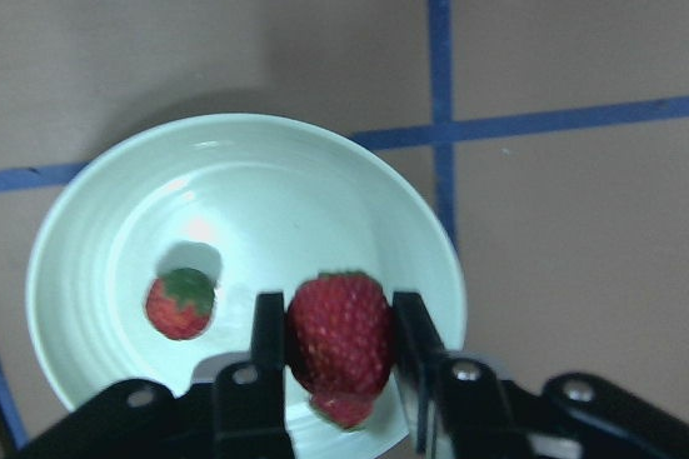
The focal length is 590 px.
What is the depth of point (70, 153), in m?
0.27
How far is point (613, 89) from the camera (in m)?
0.26
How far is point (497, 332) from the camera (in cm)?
30.5
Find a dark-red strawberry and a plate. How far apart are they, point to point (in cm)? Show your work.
Dark-red strawberry: at (179, 304), depth ≈ 25.7 cm
Plate: at (261, 201), depth ≈ 27.0 cm
Difference across the image ≈ 5.7 cm
Depth difference = 27.0 - 25.7 = 1.3 cm
Straight-line distance = √(difference across the image² + depth difference²) = √(5.7² + 1.3²) = 5.8 cm
